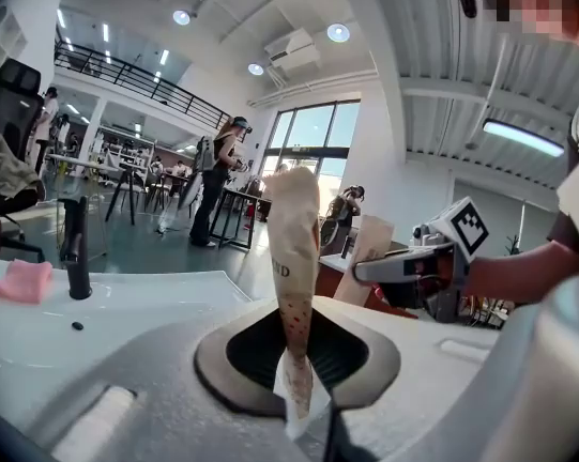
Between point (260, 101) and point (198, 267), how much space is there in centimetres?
642.3

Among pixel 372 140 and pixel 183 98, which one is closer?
pixel 372 140

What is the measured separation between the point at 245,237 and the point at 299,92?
191.69 inches

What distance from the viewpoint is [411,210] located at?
8.664 feet

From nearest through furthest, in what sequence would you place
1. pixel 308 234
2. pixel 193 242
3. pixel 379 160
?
pixel 308 234 → pixel 193 242 → pixel 379 160

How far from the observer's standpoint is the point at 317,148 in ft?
13.911

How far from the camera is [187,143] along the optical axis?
500.2 centimetres

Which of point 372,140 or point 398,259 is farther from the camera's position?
point 372,140

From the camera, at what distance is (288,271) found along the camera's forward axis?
8.5 centimetres

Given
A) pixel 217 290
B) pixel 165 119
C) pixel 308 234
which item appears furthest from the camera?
pixel 165 119

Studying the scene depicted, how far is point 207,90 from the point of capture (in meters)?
4.046

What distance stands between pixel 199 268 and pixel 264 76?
7.065 metres

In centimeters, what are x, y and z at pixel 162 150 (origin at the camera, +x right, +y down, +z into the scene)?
(-470.8, -285.9, 461.1)

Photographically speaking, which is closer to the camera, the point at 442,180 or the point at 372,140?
the point at 442,180

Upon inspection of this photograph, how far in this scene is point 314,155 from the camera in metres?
4.305

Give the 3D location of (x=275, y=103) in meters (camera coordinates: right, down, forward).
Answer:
(-0.560, -4.804, 5.012)

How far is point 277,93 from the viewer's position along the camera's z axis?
14.408 feet

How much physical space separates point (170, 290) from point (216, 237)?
6.771 feet

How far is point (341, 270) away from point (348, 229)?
1544 mm

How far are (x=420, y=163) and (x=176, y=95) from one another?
7125 millimetres

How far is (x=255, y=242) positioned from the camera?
2768 mm

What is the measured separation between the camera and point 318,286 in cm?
103.9

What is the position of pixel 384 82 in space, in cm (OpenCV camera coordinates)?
(99.7, -153.7, 112.8)
